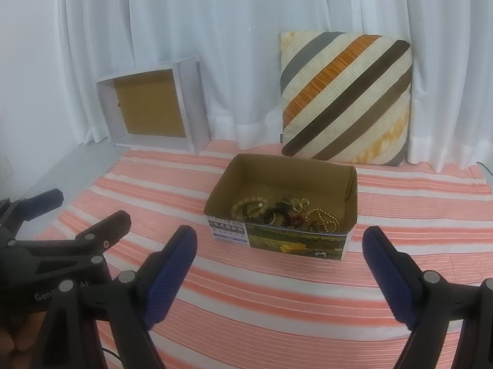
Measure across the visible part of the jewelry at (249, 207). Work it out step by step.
Real size ≈ 9.0 cm
Opposite edges: (230, 211), (268, 205)
Size in the image = √((268 − 230)² + (211 − 205)²) = 38 px
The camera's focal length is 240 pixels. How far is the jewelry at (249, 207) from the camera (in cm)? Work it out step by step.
Distance = focal length × real size ÷ size in the image = 240 × 9.0 ÷ 38 = 56.8 cm
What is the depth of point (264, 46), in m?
0.643
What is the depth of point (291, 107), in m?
0.683
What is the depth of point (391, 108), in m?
0.609
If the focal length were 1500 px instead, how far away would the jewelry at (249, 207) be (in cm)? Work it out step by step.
Distance = focal length × real size ÷ size in the image = 1500 × 9.0 ÷ 38 = 355.3 cm
